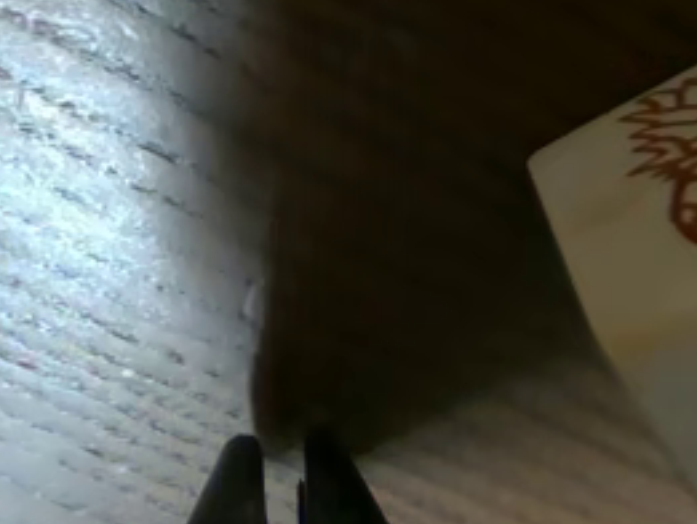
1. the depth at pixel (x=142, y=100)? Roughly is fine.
roughly 3 in
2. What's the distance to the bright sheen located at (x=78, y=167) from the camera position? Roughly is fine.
roughly 3 in
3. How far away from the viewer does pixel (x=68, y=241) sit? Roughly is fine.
roughly 3 in
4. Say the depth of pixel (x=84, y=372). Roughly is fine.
roughly 4 in
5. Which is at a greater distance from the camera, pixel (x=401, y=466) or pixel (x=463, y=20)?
pixel (x=401, y=466)
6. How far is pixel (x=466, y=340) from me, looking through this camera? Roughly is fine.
roughly 4 in
